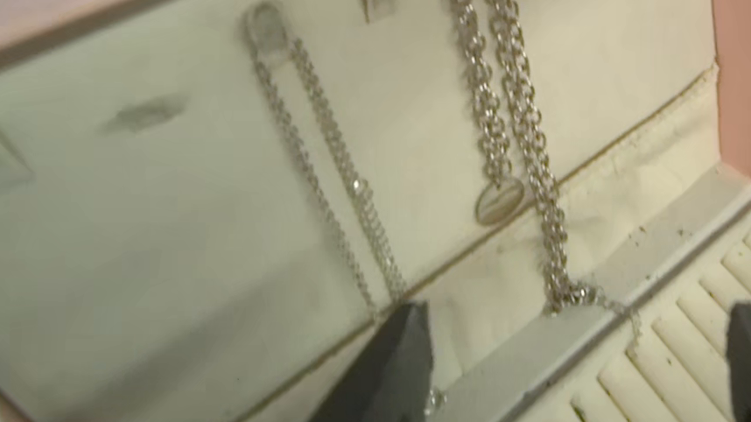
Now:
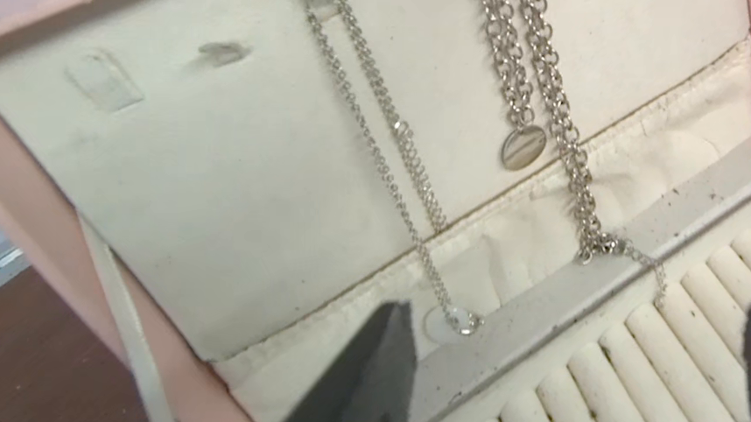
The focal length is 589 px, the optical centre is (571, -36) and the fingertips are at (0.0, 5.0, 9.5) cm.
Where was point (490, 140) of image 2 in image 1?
[462, 196]
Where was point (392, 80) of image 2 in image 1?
[351, 133]
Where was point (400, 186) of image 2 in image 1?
[357, 254]
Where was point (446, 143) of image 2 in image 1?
[409, 200]
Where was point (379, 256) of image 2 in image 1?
[330, 336]
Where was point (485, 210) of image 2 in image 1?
[450, 271]
